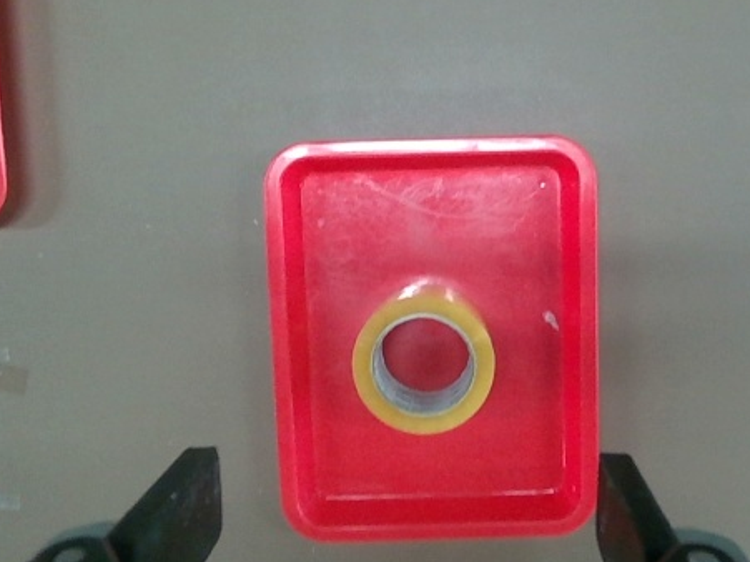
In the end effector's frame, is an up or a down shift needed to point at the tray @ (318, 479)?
down
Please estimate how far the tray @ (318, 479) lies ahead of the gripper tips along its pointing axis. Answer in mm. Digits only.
376
